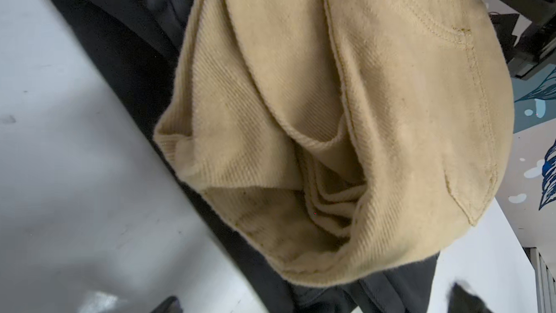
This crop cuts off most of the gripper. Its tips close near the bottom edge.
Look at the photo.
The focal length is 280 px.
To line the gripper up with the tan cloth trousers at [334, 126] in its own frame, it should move 7 mm to the right and 43 mm up.
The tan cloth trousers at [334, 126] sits 63 mm from the gripper's fingertips.
